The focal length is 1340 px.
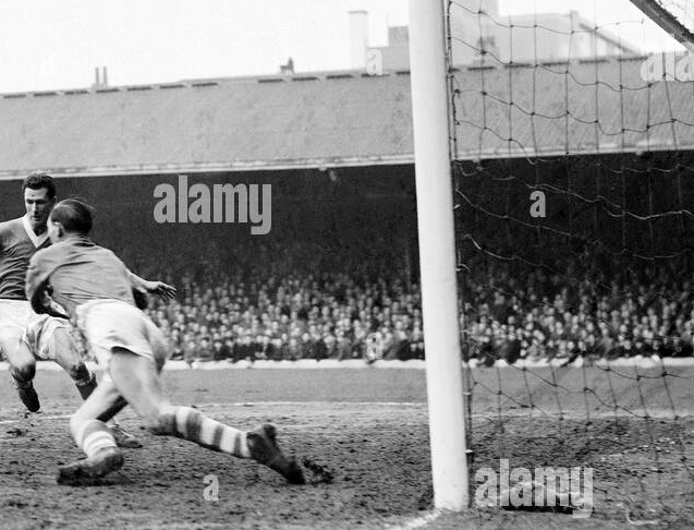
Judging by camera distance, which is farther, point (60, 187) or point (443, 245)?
point (60, 187)

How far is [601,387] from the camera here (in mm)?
16684

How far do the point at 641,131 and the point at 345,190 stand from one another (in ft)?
17.2

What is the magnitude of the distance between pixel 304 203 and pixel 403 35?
14.7m

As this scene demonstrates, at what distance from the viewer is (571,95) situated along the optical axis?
2171 cm

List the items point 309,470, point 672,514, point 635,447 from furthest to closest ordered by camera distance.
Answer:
point 635,447 > point 309,470 > point 672,514

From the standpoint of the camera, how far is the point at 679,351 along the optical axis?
814 inches

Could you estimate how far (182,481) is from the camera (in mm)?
7286

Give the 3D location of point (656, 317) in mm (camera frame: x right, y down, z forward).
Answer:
(4809, 825, 21534)

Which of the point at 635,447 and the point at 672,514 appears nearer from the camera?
the point at 672,514

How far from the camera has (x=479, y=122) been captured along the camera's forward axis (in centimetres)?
2014

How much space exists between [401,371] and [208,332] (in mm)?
3889

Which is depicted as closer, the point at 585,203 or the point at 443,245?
the point at 443,245

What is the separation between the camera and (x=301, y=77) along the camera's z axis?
24.1m

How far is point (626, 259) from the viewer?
22460 millimetres

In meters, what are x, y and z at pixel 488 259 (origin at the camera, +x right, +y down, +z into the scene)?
(2.18, -0.09, 21.11)

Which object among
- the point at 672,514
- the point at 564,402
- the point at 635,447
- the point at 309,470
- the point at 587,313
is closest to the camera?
the point at 672,514

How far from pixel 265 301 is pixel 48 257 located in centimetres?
1535

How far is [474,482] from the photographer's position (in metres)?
7.01

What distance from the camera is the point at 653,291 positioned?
72.6 ft

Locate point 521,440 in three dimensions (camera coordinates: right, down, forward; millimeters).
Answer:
(1257, 1270, 9911)

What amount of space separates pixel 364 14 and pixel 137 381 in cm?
3148

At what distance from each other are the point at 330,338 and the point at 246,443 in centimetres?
1524
